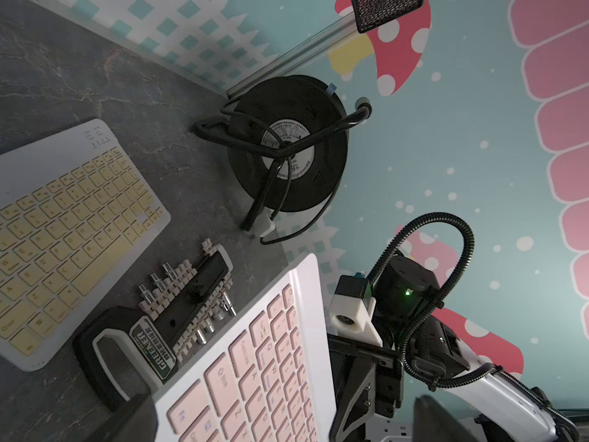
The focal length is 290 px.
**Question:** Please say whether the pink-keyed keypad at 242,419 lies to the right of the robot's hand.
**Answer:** nope

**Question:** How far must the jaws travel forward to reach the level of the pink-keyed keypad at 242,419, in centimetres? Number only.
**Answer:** 4.4

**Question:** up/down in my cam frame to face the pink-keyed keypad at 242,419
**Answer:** down

